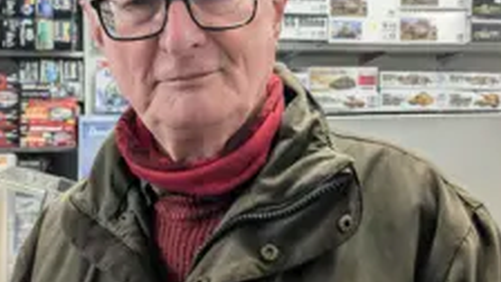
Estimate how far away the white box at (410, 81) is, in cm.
283.8
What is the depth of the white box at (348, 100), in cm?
281.3
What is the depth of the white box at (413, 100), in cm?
284.2
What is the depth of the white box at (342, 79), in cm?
281.1
